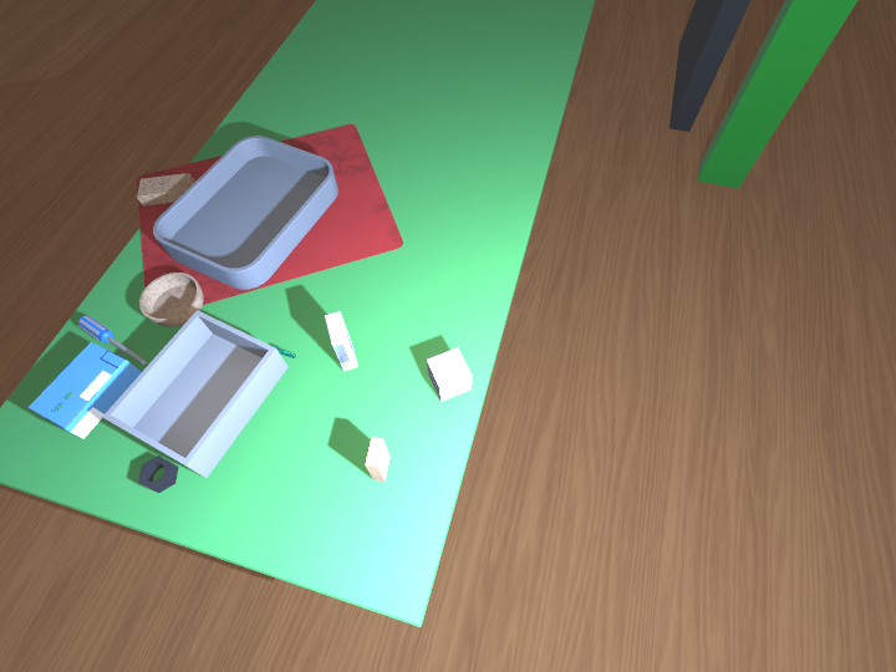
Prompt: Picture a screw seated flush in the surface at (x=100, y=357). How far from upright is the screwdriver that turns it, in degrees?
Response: 0°

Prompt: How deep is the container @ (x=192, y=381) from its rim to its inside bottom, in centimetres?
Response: 4 centimeters

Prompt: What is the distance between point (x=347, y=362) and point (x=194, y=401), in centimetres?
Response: 19 centimeters

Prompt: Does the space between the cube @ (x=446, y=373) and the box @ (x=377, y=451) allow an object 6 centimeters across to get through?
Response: yes

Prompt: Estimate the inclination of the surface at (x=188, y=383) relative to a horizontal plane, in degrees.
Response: 0°

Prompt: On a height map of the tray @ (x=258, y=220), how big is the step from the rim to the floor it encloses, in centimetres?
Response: 3 centimeters

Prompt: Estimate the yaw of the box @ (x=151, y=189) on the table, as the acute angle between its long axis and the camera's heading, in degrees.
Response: 83°

